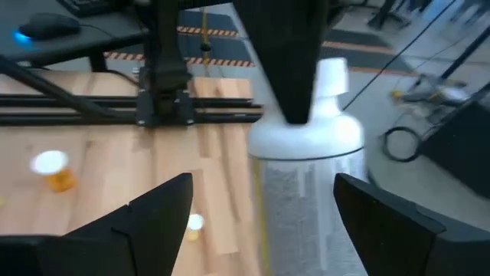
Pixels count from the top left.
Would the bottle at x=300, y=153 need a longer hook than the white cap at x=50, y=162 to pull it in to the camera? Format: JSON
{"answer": "no"}
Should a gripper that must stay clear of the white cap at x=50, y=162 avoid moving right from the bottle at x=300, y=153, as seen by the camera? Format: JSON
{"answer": "no"}
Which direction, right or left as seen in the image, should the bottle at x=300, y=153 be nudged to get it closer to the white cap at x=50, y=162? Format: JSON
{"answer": "left"}
